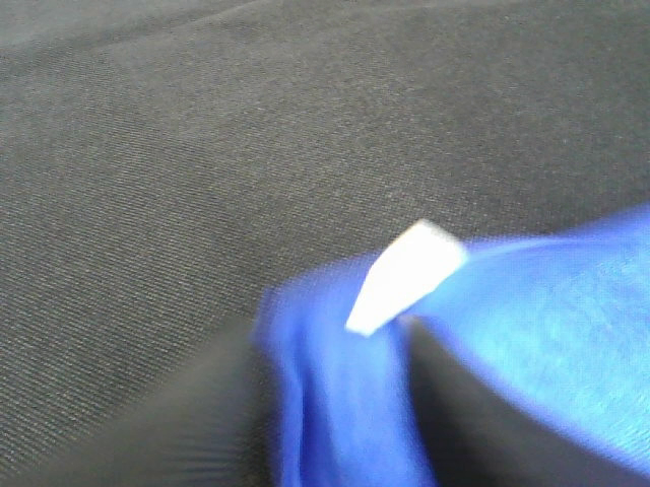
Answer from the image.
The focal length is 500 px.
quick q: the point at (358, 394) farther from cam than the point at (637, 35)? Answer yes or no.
no
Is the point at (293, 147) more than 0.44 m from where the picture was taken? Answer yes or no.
no
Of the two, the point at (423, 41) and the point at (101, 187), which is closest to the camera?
the point at (101, 187)
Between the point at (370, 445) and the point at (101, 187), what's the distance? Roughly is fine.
0.19 m
